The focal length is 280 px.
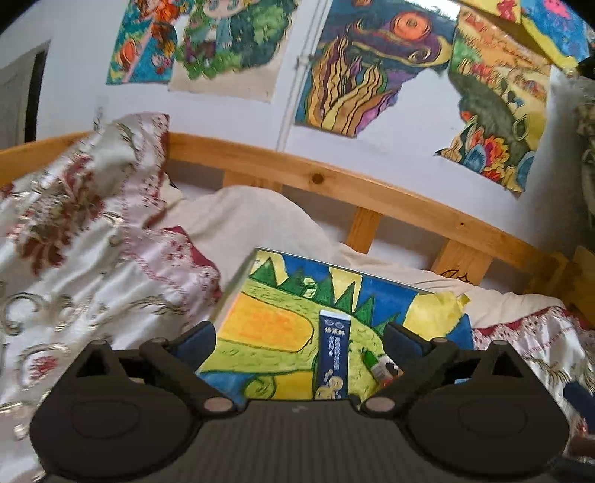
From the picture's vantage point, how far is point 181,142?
483 millimetres

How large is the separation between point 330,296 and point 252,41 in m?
0.519

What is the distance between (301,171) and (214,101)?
256mm

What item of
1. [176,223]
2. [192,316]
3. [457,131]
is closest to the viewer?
[192,316]

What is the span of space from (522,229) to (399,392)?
25.65 inches

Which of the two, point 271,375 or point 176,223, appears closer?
point 271,375

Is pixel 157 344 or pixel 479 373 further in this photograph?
pixel 157 344

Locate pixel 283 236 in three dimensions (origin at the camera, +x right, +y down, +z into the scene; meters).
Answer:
(-0.026, -0.036, 0.445)

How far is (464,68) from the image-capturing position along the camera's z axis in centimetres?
37.5

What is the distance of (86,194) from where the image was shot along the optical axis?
27.8cm

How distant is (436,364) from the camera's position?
7.8 cm

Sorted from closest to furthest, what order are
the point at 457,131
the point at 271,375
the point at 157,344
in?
the point at 157,344 < the point at 271,375 < the point at 457,131

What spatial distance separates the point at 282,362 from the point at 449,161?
47.7 centimetres

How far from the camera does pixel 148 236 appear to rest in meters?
0.338

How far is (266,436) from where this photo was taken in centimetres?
5.0

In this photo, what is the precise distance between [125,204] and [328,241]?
332 mm

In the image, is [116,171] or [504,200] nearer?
[116,171]

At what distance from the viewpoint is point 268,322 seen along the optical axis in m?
0.357

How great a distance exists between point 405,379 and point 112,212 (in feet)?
1.354

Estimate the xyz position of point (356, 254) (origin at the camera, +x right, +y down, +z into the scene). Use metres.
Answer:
(0.099, -0.006, 0.475)

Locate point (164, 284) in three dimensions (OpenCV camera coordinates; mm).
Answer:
(-164, 32, 307)

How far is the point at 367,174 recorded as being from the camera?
0.513 meters

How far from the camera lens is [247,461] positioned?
4.2 centimetres
